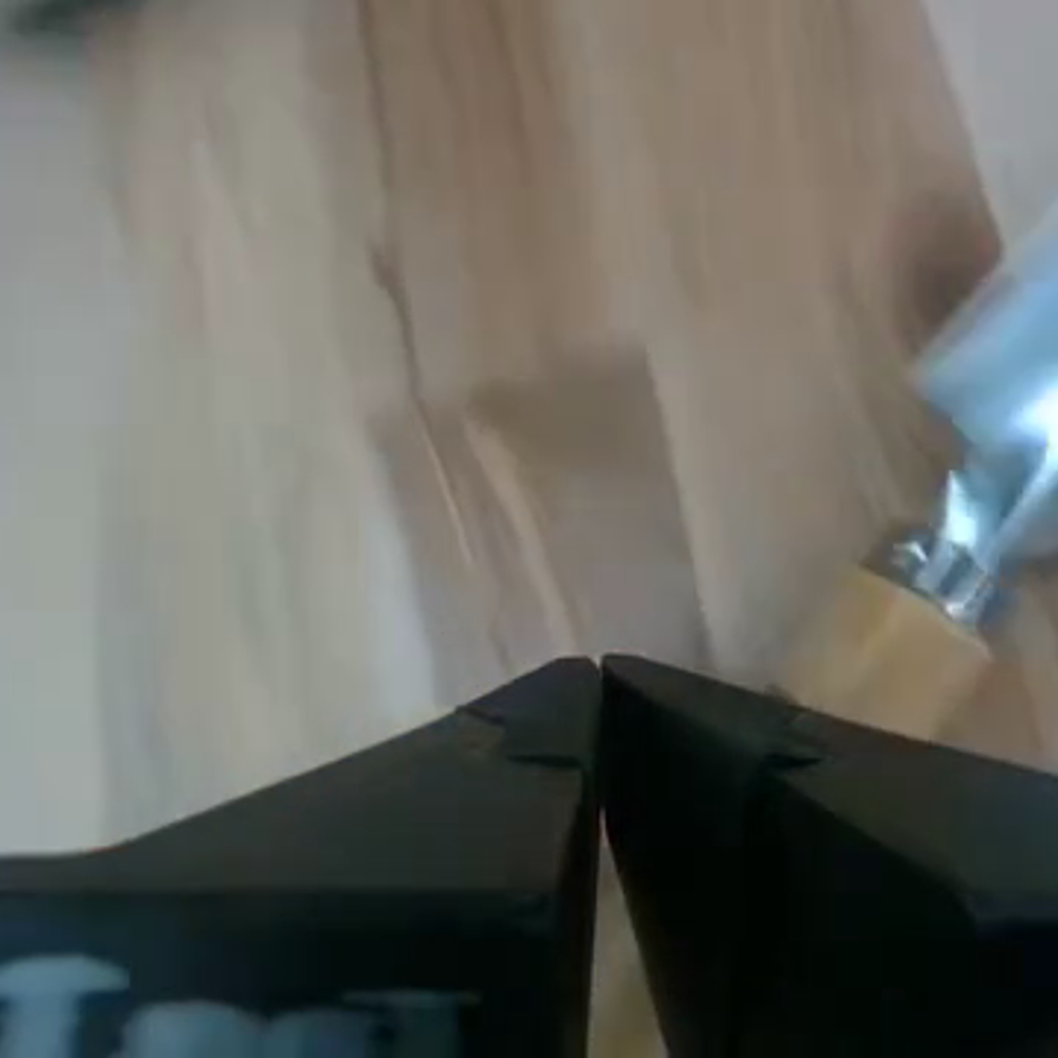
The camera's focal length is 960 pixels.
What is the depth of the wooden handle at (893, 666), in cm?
9.9
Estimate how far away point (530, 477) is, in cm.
12.5
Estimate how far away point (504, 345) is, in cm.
13.1
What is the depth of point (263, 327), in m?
0.144
